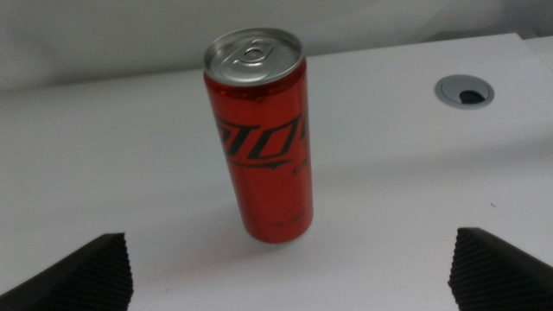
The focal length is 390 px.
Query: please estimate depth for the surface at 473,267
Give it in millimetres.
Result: 106mm
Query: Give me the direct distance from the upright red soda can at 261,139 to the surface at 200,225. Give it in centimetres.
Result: 14.1cm
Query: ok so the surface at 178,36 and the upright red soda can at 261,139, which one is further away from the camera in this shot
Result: the surface at 178,36
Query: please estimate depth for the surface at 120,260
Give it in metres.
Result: 0.115m
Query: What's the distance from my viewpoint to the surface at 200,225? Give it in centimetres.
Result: 30.6cm
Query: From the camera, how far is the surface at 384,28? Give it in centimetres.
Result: 47.7cm
